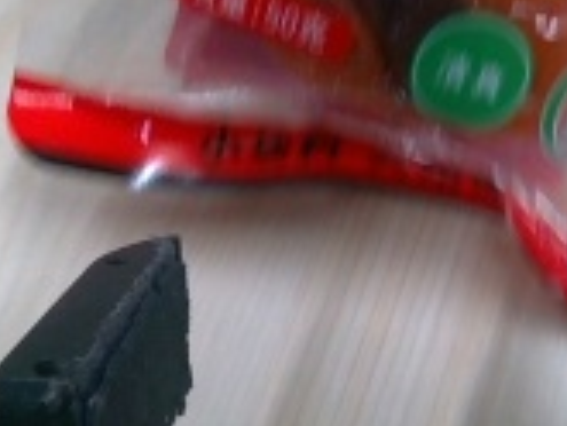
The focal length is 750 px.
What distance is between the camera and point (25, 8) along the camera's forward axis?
17.1cm

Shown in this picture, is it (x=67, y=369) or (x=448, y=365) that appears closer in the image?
(x=67, y=369)

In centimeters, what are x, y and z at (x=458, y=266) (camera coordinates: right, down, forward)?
(3.3, 1.0, 13.5)

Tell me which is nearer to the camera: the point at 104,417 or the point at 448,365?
the point at 104,417

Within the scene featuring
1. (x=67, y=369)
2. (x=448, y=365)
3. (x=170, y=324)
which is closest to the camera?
(x=67, y=369)

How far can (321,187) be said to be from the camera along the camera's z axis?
0.475 feet

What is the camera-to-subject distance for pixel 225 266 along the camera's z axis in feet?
0.462

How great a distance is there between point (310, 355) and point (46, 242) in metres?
0.056

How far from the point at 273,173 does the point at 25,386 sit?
7.8 centimetres

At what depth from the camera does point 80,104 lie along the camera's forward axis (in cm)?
12.6

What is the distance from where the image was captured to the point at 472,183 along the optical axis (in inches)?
5.35

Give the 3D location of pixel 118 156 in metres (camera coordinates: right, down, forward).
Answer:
(-0.027, -0.009, 0.126)

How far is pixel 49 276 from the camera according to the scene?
14.5 cm

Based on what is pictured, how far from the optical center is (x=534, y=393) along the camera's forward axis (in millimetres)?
124

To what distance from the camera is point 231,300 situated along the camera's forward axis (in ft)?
0.453

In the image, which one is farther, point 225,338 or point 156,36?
point 156,36

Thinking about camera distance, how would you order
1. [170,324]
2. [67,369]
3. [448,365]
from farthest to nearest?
1. [448,365]
2. [170,324]
3. [67,369]

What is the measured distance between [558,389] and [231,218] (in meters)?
0.067

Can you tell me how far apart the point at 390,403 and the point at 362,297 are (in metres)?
0.020

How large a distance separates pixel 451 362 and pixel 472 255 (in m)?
0.021

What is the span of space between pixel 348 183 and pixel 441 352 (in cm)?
3.7

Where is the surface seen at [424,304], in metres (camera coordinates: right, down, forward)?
(0.026, 0.017, 0.133)

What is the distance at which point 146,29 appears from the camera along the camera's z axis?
16.5 cm
